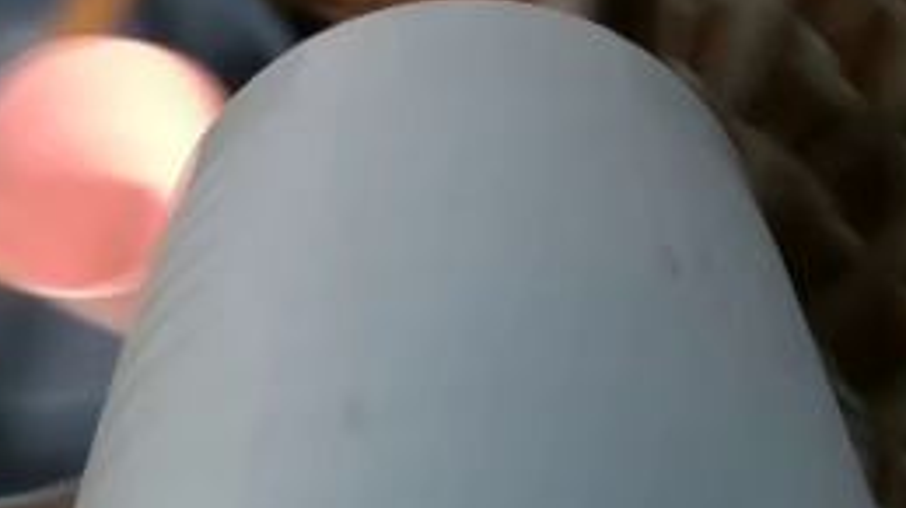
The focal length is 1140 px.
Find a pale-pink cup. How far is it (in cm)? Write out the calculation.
Location: (71, 141)
Opposite edges: (15, 284), (119, 39)
Span in the image = sqrt((119 - 15)^2 + (284 - 39)^2) = 266 px
Actual span: about 7.6 cm
Depth = focal length * actual span / span in the image = 1140 * 7.6 / 266 = 32.6 cm
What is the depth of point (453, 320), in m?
0.078
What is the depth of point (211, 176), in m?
0.108
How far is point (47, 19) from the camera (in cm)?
40.1
